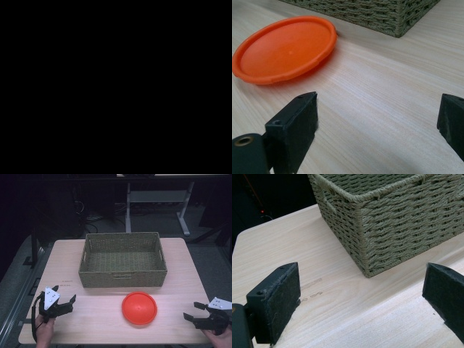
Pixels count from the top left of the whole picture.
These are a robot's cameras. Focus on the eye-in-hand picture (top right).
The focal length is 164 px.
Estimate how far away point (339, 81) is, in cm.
20.1
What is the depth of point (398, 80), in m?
0.19
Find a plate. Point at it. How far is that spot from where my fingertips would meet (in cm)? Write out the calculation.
Where the fingertips would meet: pixel (374, 98), depth ≈ 11.2 cm
Plate: pixel (283, 48), depth ≈ 25.2 cm
Forward = object depth − fingertip depth = 25.2 − 11.2 = 14.0 cm
Right of the fingertips ≈ -13.0 cm
Down from the fingertips ≈ -7.0 cm
Straight-line distance = √(forward² + right² + down²) = √(14.0² + (-13.0)² + (-7.0)²) = 20.3 cm
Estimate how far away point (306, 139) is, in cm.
8.0
